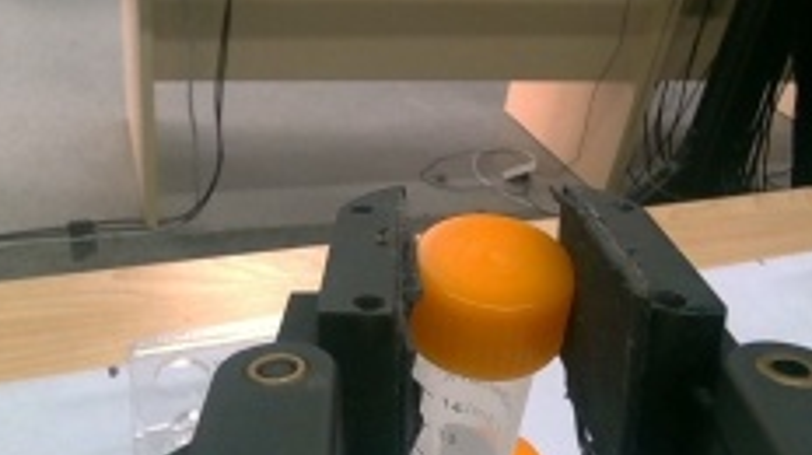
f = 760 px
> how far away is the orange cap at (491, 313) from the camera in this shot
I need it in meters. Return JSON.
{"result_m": 0.096}
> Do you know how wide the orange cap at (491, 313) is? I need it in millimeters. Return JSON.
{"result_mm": 19}
